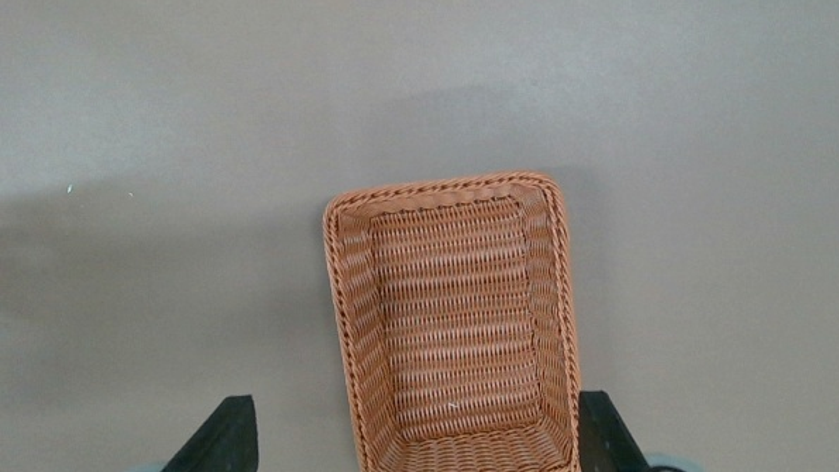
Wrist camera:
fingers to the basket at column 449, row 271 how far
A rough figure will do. 44 cm
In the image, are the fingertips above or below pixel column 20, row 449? above
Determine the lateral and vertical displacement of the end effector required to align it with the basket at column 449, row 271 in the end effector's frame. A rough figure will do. right 1 cm / down 7 cm
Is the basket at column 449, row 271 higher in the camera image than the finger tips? yes
